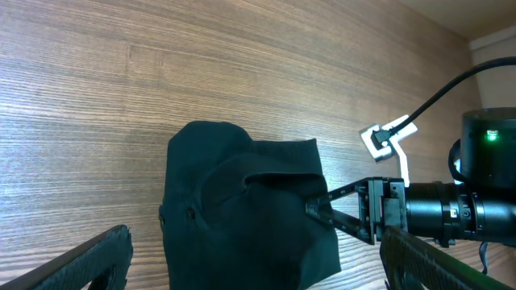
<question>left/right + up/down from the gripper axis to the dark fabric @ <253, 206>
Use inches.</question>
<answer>Move 0.2 in left and 5.4 in down.</answer>
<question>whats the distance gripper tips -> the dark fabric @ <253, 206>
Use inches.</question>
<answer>9.1 in away.</answer>
